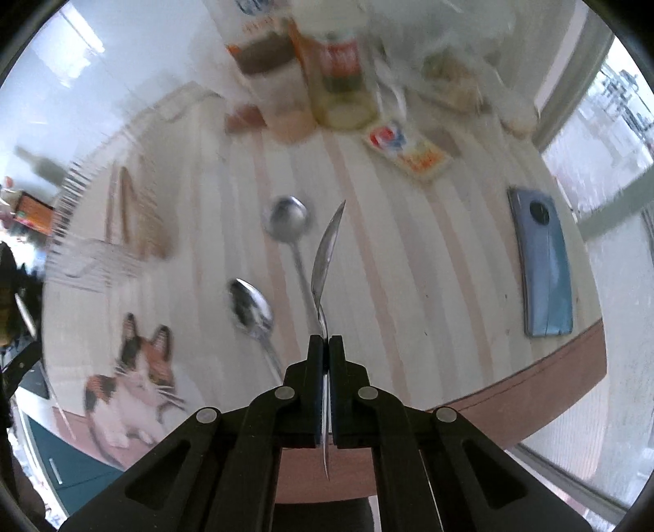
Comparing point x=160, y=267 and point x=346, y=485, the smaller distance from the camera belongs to point x=346, y=485.
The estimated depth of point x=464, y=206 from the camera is 24.0 centimeters.
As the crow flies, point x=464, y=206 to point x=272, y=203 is 21.0 centimeters.
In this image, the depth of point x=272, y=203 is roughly 26.2 centimeters.
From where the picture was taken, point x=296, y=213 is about 25.6 centimeters away.
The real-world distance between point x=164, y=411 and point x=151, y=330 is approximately 10.2 centimeters.
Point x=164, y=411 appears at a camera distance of 22.7 centimeters.
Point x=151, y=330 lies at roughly 24.9 centimeters from the camera.
